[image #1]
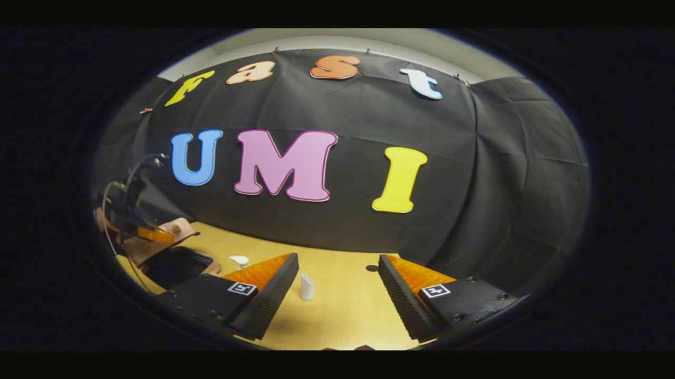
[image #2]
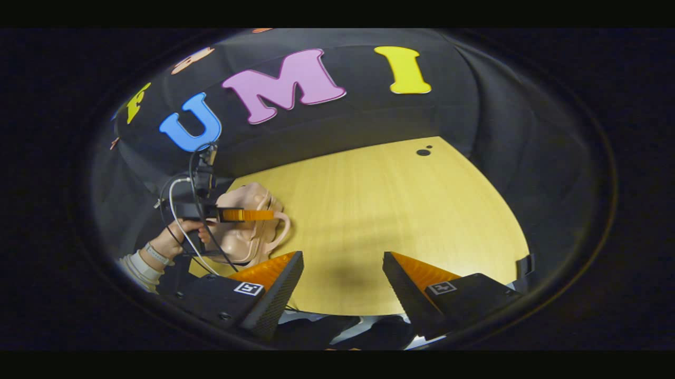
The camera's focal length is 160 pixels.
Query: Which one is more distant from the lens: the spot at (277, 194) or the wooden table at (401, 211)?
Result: the spot at (277, 194)
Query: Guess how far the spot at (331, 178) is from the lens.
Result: 58.2 cm
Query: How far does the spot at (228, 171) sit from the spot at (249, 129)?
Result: 31.8 cm
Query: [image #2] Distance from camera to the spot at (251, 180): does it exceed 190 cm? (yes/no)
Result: no
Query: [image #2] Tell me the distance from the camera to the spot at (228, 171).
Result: 69.5 cm
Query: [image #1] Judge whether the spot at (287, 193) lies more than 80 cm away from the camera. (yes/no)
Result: no
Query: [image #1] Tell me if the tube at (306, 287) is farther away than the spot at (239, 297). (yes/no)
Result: yes
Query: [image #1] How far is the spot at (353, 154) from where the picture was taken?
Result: 53.1 cm
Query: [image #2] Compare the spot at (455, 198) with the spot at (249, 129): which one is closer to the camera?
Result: the spot at (455, 198)
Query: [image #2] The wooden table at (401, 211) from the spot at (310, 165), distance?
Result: 46.0 cm
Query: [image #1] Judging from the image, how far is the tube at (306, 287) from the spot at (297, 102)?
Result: 68.3 cm
